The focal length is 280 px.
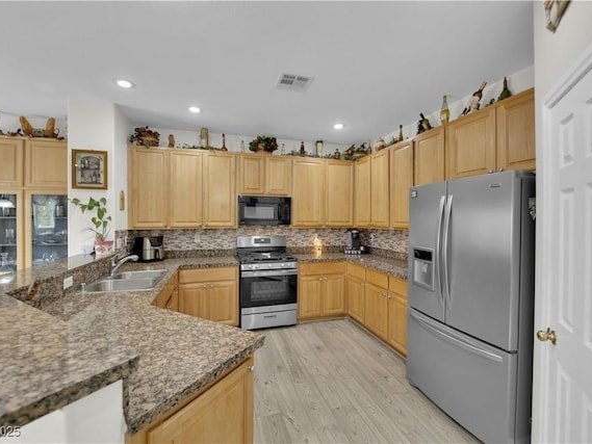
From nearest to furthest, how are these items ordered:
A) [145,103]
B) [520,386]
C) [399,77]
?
[520,386] → [399,77] → [145,103]

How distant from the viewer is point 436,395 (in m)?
2.07

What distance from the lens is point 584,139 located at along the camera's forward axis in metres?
1.06

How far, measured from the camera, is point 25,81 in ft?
7.98

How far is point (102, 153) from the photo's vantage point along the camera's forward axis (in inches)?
112

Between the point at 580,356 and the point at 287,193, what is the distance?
3.19 metres

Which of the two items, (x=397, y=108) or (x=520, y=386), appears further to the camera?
(x=397, y=108)

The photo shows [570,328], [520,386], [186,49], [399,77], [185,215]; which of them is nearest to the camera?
[570,328]

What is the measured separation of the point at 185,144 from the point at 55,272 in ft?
7.81

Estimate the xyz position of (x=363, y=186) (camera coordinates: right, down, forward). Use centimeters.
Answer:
(94, -49, 388)

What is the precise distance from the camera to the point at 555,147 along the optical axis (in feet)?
4.25

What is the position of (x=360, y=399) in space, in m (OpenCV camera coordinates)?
(0.50, 1.38, 2.17)

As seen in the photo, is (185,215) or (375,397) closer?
(375,397)

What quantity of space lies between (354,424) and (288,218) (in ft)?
8.21

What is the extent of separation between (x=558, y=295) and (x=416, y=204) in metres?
1.19

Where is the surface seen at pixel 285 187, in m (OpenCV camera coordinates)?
(-0.14, -0.48, 3.88)

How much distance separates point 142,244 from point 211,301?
109cm

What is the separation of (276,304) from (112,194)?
222 cm

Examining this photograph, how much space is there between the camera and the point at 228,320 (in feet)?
11.1

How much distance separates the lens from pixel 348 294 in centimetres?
384

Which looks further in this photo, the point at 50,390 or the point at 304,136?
the point at 304,136

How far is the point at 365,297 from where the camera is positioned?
3.39 metres

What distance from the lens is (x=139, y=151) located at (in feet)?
10.9
